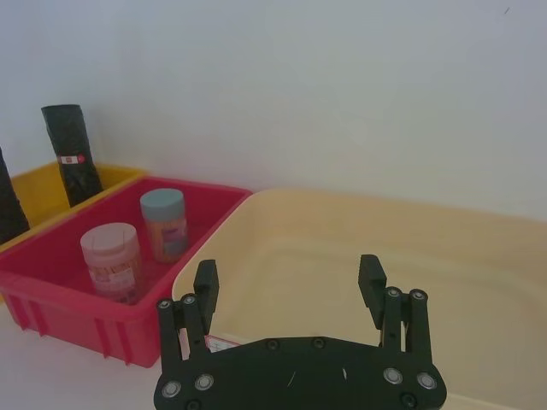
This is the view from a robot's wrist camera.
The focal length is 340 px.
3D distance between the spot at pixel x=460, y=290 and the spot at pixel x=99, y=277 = 37.2 cm
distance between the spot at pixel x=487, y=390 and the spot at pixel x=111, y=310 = 30.4 cm
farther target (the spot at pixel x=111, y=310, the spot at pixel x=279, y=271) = the spot at pixel x=279, y=271
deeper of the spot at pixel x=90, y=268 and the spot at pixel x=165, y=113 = the spot at pixel x=165, y=113
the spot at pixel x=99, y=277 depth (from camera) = 30.9 cm
